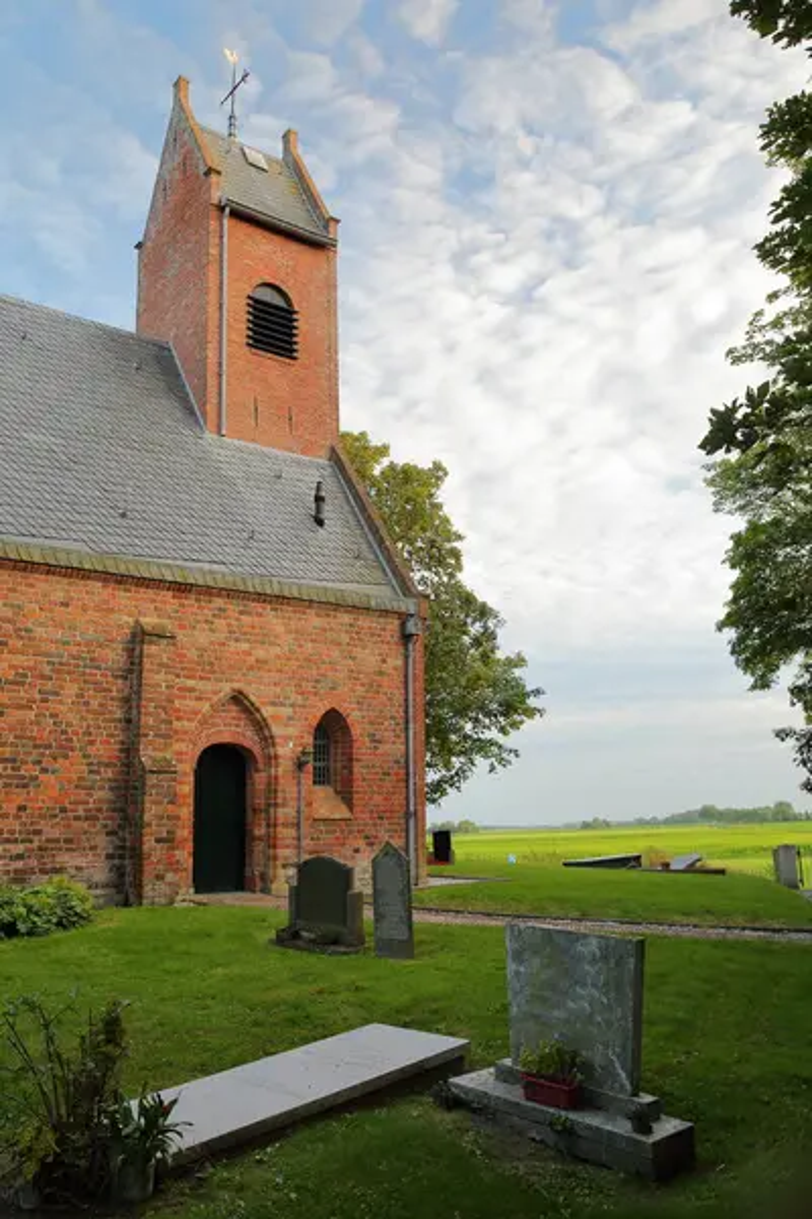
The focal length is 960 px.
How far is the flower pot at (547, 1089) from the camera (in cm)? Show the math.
Opposite edges: (521, 1086), (581, 1098)
Actual size ≈ 37.8 cm
Size in the image = √((581 - 521)² + (1098 - 1086)²) = 61 px
Depth = focal length · actual size / size in the image = 960 · 37.8 / 61 = 594.9 cm
